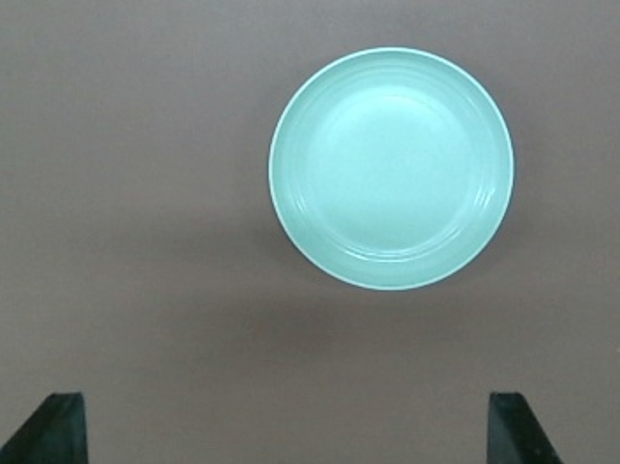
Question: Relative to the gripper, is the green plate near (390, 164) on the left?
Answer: nope

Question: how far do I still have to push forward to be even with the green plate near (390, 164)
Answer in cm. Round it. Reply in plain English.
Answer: Along the tool axis, the green plate near (390, 164) sits beyond the tool tip by 41 centimeters.

